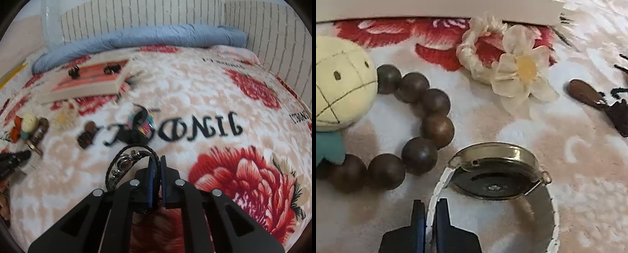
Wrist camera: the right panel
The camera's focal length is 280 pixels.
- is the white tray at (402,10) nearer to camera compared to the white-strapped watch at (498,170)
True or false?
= False
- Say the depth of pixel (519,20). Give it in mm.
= 285
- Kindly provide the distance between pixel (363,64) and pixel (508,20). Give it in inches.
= 7.7
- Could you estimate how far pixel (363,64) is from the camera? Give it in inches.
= 5.2
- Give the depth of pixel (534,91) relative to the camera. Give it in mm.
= 212
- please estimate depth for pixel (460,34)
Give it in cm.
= 24.9
